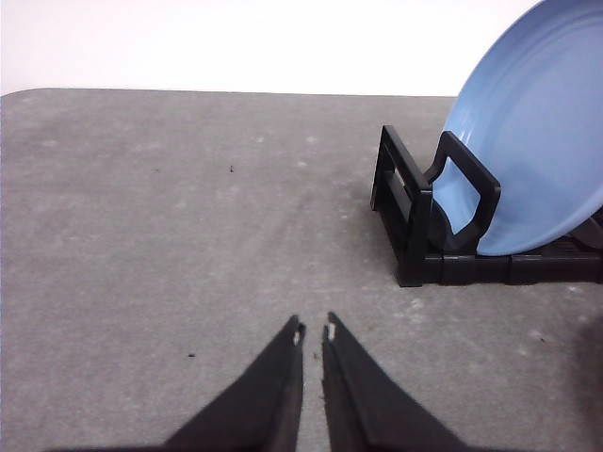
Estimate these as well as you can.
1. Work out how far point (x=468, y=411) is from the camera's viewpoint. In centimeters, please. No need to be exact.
23 cm
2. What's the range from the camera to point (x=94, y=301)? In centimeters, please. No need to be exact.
29 cm
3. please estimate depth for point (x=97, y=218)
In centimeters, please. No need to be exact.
37 cm
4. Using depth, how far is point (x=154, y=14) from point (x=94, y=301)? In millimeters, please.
508 mm
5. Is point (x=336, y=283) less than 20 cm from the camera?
No
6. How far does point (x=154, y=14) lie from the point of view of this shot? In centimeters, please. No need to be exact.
63 cm
